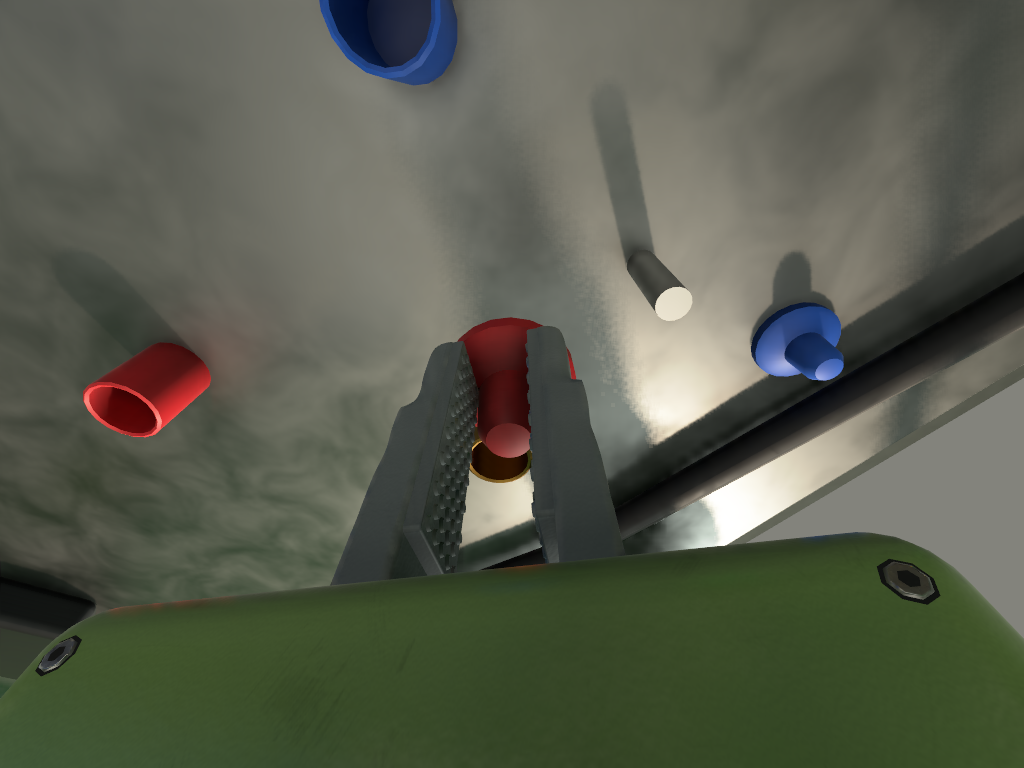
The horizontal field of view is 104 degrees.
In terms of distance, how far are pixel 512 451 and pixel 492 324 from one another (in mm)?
43

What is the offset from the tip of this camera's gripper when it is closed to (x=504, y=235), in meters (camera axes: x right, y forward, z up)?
(-0.001, 0.070, 0.064)

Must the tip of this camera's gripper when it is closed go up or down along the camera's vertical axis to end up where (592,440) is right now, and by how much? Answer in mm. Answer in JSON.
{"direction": "down", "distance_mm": 26}

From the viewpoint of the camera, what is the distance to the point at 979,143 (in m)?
0.189

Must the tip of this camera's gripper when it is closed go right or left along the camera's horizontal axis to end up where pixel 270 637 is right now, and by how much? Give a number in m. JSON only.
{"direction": "left", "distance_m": 0.024}

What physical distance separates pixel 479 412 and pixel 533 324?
0.035 metres

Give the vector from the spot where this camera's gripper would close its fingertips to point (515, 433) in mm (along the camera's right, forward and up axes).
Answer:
(4, -27, -30)

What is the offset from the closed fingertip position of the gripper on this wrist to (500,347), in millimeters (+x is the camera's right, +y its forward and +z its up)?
(-1, -12, -3)

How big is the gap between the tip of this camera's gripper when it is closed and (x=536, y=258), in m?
0.095

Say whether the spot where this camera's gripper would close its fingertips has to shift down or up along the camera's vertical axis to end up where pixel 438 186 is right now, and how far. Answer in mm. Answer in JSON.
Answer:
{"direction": "up", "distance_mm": 84}

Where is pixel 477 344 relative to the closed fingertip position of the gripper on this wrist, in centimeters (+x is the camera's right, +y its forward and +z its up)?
(-0.8, -1.2, -0.2)

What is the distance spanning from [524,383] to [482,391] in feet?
0.047

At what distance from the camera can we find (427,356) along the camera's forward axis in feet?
0.847

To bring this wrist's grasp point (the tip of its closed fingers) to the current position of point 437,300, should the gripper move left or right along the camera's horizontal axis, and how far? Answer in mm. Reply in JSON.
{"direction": "left", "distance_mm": 41}

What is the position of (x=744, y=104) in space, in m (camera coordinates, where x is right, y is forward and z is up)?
(0.105, 0.182, 0.127)

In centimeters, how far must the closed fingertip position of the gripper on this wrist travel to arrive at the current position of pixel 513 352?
1.4

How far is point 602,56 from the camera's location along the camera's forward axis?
0.568 ft

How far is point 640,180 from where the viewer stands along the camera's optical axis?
0.656ft

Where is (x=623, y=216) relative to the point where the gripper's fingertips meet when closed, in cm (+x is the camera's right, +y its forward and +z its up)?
(6.1, 6.4, 7.2)

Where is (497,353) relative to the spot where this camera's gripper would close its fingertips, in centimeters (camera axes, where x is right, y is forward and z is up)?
(-0.2, -1.2, -0.5)
